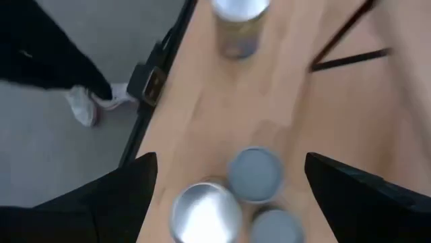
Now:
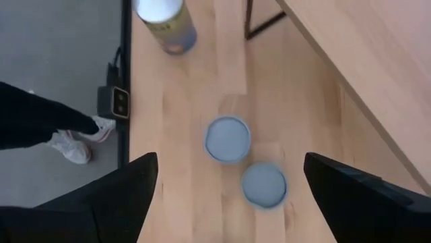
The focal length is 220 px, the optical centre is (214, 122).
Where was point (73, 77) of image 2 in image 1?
[109, 40]
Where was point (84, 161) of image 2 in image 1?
[89, 124]
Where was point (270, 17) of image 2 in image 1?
[343, 57]
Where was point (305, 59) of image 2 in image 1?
[366, 115]
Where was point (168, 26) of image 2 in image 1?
[238, 28]
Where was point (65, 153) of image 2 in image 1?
[74, 108]
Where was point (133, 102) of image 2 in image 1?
[165, 91]
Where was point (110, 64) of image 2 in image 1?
[158, 43]
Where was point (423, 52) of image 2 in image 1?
out of view
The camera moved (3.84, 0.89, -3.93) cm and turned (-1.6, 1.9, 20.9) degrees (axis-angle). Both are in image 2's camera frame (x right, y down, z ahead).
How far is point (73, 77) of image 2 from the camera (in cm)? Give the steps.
Match in image 1: (109, 40)
Lens distortion: small
Corrected for the turn = (109, 40) rotated by (1.6, -1.9, -20.9) degrees = (75, 77)
Parallax in x = 75 - 73 = 2 px, too small to triangulate
Estimated depth ≈ 126.6 cm
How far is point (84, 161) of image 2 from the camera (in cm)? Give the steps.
Match in image 1: (89, 124)
Lens distortion: small
Corrected for the turn = (89, 124) rotated by (1.6, -1.9, -20.9) degrees = (88, 165)
Parallax in x = 88 - 84 = 4 px, too small to triangulate
Estimated depth ≈ 112.5 cm
